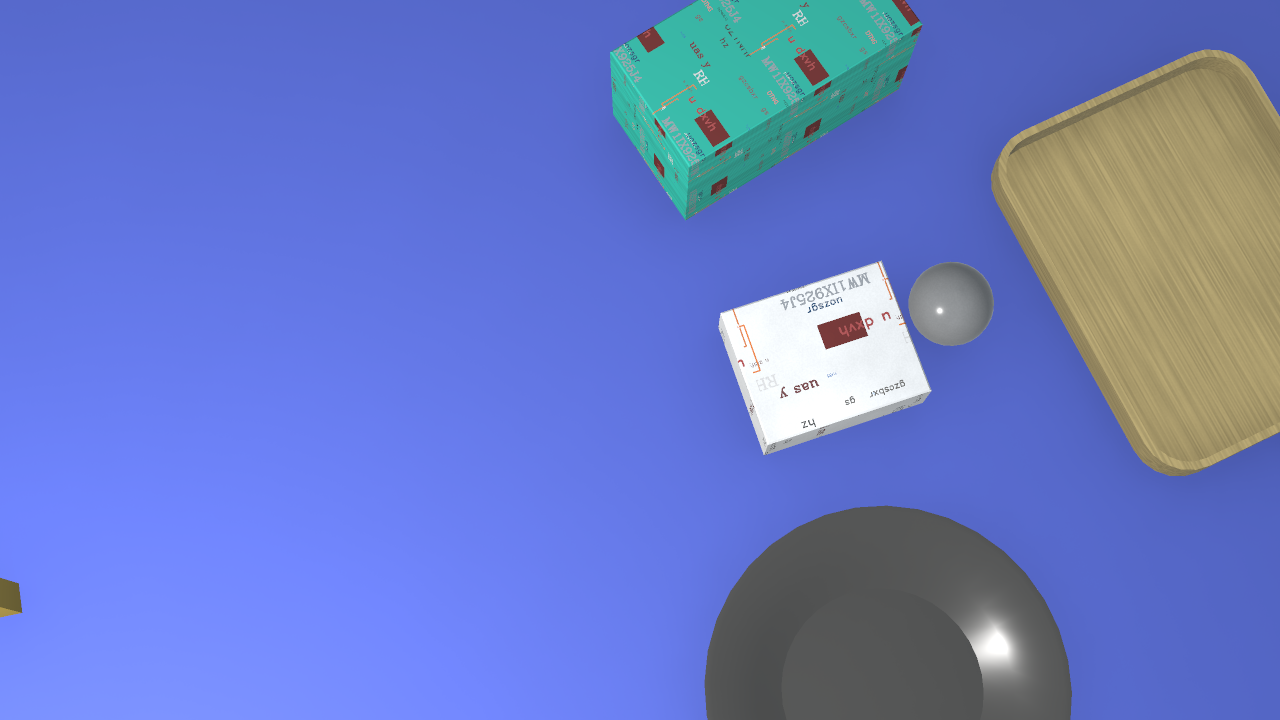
Range to the box located at (752, 85) (mm)?
777 millimeters.

Camera distance of the ball located at (951, 303) (mm)?
793 millimeters.

depth of the tray located at (1163, 252)
Measure in mm.
836 millimeters.

dist the tray located at (1163, 252) to the ball located at (951, 303) (mm)?
122 millimeters.

